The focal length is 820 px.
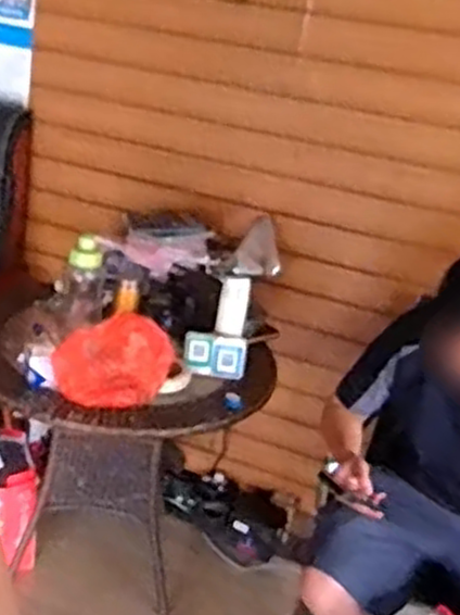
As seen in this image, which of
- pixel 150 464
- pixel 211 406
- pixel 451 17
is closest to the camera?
pixel 211 406

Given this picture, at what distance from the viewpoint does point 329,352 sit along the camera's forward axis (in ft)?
7.921

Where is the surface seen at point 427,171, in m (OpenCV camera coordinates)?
(0.496, -0.343, 2.233)

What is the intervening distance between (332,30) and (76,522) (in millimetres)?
1542

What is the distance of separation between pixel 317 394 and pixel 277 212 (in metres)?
0.614

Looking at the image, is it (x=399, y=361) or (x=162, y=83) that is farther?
(x=162, y=83)

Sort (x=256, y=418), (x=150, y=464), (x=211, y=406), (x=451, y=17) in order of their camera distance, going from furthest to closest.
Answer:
(x=256, y=418)
(x=150, y=464)
(x=451, y=17)
(x=211, y=406)

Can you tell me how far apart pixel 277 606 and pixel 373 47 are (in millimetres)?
1593

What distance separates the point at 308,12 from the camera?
87.44 inches

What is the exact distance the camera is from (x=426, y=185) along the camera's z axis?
2.247m

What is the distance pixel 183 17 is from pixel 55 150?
55.6cm

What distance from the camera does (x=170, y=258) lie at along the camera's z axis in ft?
7.576

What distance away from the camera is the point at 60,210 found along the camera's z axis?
2.588 meters

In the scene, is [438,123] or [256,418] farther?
[256,418]

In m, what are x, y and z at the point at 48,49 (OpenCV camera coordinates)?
(-0.543, -0.764, 2.452)

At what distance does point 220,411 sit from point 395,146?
0.862m

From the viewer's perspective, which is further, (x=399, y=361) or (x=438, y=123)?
(x=438, y=123)

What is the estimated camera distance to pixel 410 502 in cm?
195.0

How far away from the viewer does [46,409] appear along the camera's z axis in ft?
6.131

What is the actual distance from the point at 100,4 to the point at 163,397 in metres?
1.187

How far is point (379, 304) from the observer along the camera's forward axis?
2.325 metres

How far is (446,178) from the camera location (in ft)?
7.317

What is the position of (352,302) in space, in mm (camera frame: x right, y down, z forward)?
(328, -10, 2343)
